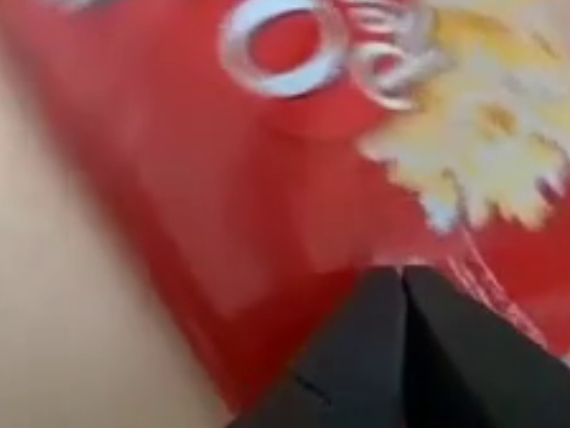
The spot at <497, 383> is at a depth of 7 cm.
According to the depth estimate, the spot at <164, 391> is 9 cm from the camera.
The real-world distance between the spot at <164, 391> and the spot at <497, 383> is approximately 3 cm.
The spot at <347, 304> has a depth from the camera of 9 cm.
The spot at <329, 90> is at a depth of 10 cm.
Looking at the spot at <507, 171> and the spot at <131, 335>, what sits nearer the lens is the spot at <131, 335>.
